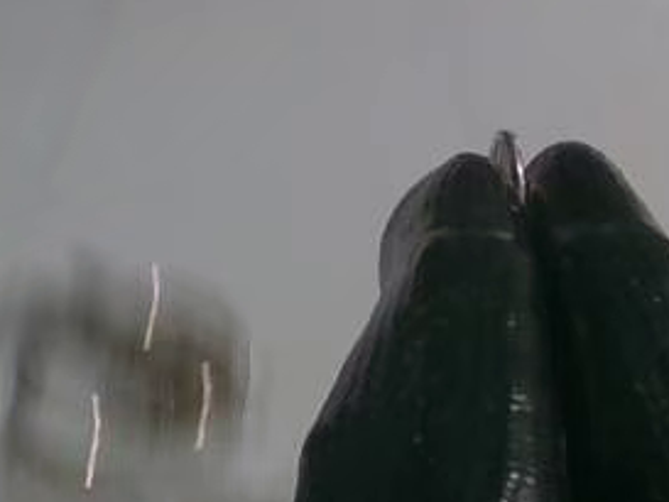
Q1. Please tell me the depth of the spot at 432,62 as seen from the camera. (in m)
A1. approx. 0.296 m

Q2. Tell me how far into the scene the spot at 381,375 sits, measured from the camera. (in m)
A2. approx. 0.068 m

Q3. What is the distance between the camera and the spot at 55,493 (m)?
A3. approx. 0.176 m

Q4. How far away from the viewer does the spot at 631,312 sit (m)?
A4. approx. 0.067 m

Q5. What is the true 3D distance from the spot at 62,206 to the spot at 99,402 (m)?
A5. approx. 0.061 m

Q6. camera to the spot at 60,37 distance pls
(in m)
A6. approx. 0.295 m

